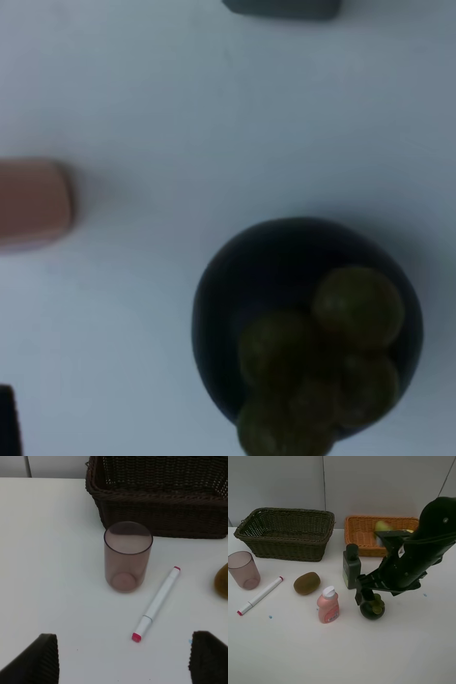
1. What is the separation between the fingertips and the dark mangosteen near column 307, row 331? Roughly is fine.
3 cm.
